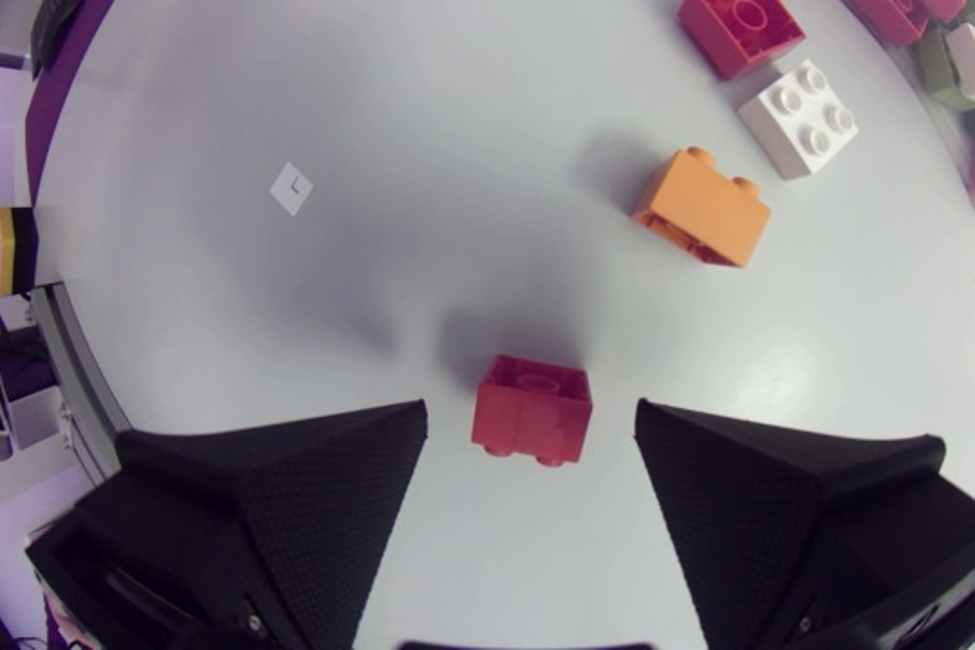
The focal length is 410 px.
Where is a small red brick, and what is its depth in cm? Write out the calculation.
Pixel: (533, 407)
Opposite edges: (476, 400), (588, 422)
Size in pixels = √((588 - 476)² + (422 - 400)²) = 114 px
Physical size ≈ 3.1 cm
Depth = focal length · physical size / size in pixels = 410 · 3.1 / 114 = 11.1 cm
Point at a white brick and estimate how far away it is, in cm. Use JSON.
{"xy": [797, 118], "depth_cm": 10.3}
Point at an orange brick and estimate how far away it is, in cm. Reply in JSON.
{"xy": [708, 204], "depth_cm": 9.9}
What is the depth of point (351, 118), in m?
0.132
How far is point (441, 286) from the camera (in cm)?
13.8
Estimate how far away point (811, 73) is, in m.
0.098
